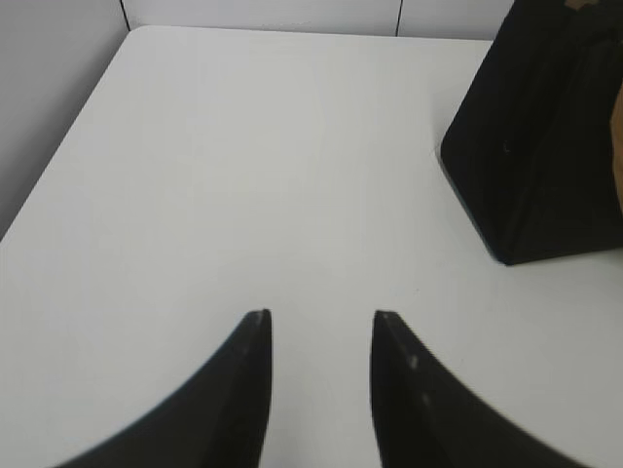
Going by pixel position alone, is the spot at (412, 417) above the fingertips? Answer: no
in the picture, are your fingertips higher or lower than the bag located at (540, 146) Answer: lower
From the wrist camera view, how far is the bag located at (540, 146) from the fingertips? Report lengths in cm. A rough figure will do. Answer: 30 centimeters
